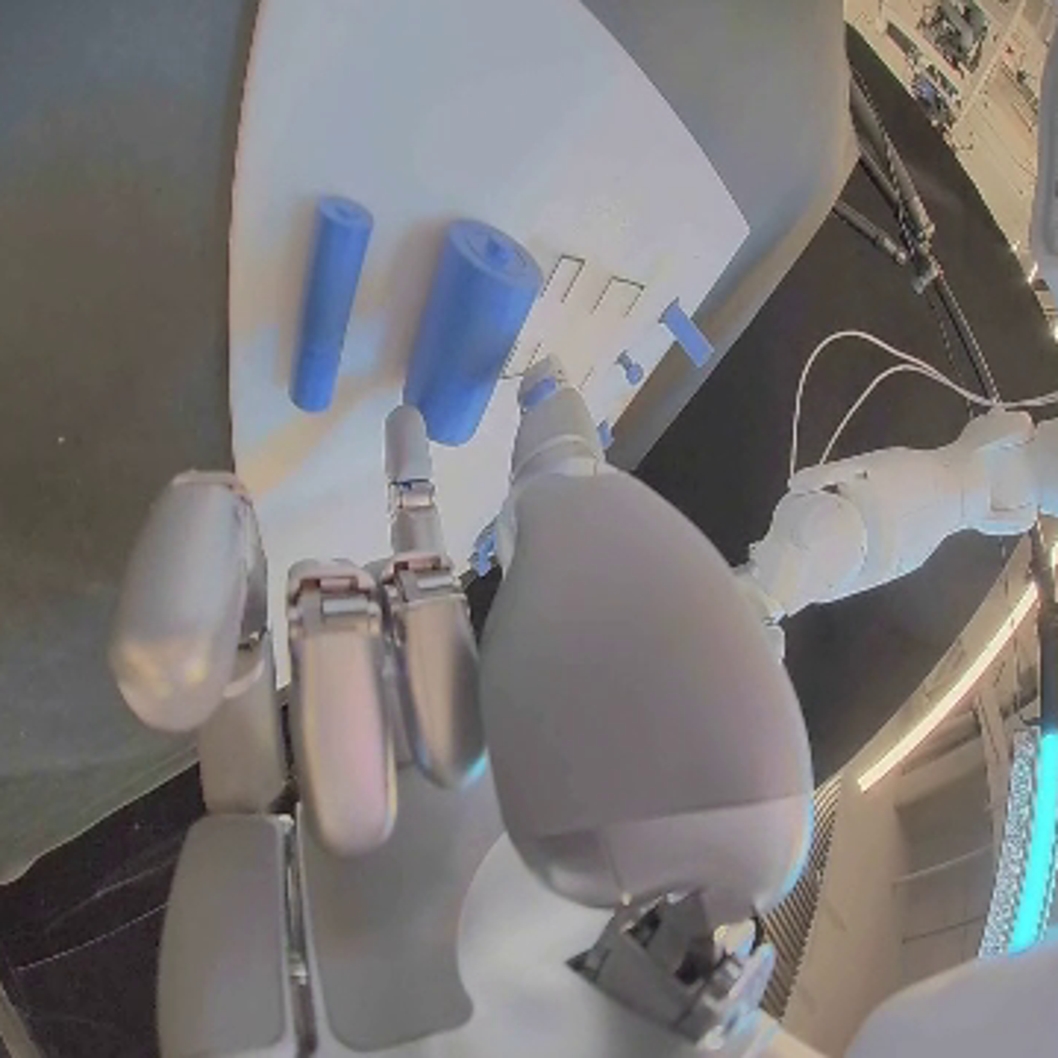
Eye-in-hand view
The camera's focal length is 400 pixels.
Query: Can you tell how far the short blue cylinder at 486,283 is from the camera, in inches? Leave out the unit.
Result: 4.0
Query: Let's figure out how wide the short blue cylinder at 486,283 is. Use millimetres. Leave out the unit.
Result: 29
